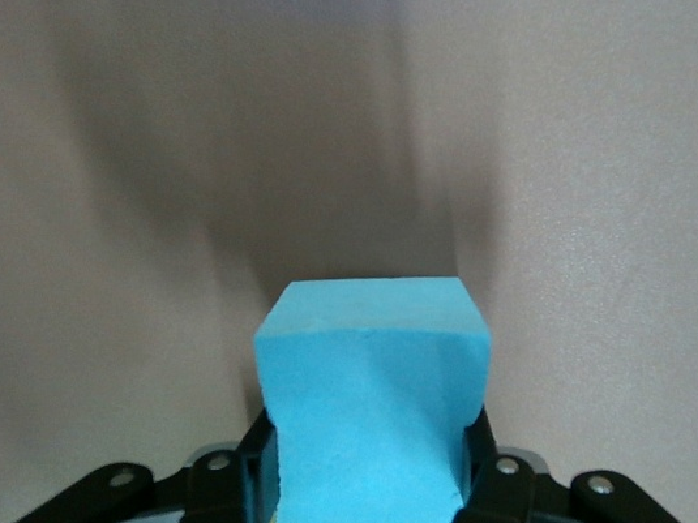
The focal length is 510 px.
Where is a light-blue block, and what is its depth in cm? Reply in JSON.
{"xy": [373, 364], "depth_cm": 12.8}
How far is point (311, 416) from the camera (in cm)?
13.0
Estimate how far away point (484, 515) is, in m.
0.09
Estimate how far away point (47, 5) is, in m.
0.17
